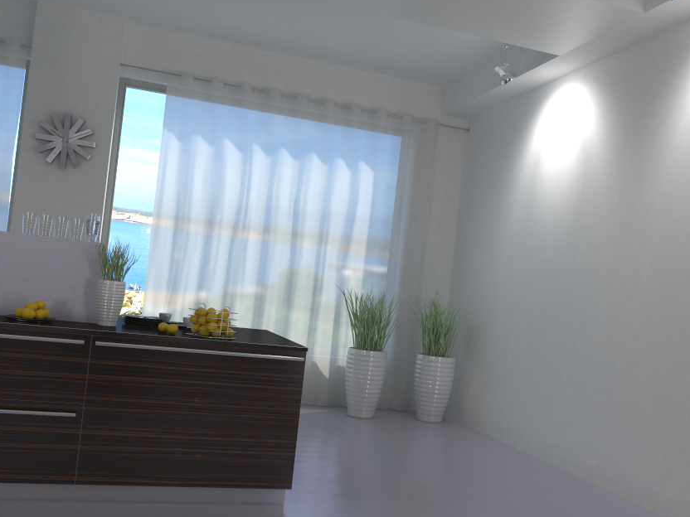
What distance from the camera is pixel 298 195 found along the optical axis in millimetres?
7451

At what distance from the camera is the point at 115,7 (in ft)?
22.1

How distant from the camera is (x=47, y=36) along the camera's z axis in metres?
6.76

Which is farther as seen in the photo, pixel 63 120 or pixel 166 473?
pixel 63 120

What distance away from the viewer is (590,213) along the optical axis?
221 inches

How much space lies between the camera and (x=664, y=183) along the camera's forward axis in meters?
4.84

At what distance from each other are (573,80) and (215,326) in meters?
3.83

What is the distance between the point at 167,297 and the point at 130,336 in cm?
341

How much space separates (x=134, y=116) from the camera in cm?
722

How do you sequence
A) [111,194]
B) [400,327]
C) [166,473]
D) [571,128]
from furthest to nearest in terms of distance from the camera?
[400,327]
[111,194]
[571,128]
[166,473]

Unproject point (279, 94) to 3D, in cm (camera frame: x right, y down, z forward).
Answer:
(-65, -163, 739)

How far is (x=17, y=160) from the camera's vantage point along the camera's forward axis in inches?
272

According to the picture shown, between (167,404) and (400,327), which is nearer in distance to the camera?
(167,404)

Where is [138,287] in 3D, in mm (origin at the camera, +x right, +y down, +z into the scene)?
(-2006, 280, 7197)

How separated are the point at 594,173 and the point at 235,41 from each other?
3.72 m

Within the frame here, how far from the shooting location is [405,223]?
25.6ft

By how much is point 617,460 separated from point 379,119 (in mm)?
4194

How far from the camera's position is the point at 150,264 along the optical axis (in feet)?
23.2

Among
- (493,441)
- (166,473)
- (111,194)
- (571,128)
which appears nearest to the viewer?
(166,473)

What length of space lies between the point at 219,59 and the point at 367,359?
129 inches

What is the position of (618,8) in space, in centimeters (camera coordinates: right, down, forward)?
(178, -163, 479)

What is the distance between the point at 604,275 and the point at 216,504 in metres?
3.21
